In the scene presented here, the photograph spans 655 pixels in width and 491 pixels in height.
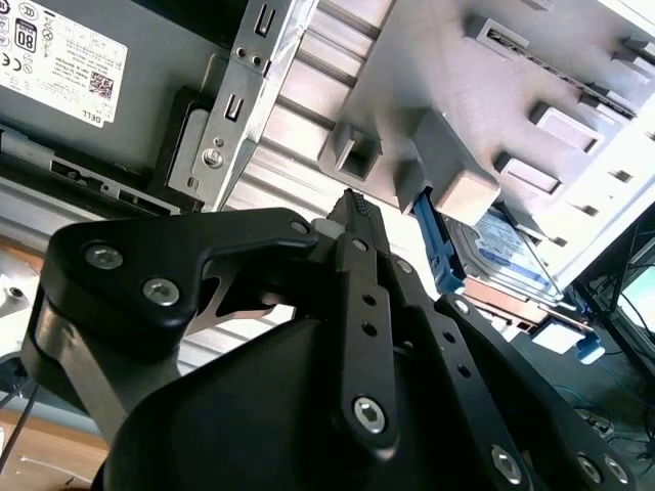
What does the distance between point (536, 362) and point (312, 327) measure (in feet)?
5.935

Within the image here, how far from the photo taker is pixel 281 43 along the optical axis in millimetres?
170

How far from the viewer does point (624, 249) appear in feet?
3.831

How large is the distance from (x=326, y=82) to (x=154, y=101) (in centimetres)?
17.6

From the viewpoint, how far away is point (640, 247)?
1115mm

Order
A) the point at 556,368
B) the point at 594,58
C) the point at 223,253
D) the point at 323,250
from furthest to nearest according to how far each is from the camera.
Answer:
the point at 556,368 > the point at 594,58 > the point at 323,250 > the point at 223,253

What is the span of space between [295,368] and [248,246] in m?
0.034

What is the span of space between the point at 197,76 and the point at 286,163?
18.9cm

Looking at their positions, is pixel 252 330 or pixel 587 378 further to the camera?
pixel 587 378

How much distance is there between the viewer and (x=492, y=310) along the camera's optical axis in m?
0.252

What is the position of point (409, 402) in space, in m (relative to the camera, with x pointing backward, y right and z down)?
(-0.079, 0.016, 0.031)

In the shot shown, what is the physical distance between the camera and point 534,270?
0.287 meters

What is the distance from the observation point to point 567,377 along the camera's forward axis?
165.1 cm

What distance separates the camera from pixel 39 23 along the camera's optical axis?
0.173 metres

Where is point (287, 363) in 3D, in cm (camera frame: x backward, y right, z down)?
(-7.6, -0.7, 2.3)

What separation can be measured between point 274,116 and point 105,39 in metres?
0.180

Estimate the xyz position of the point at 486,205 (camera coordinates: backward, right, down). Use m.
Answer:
(-0.225, 0.089, -0.021)

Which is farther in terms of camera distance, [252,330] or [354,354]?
[252,330]

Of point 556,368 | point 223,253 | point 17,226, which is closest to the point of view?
point 223,253

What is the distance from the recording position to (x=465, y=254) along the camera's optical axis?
258 millimetres

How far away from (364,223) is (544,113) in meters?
0.259

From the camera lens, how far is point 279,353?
7.7cm
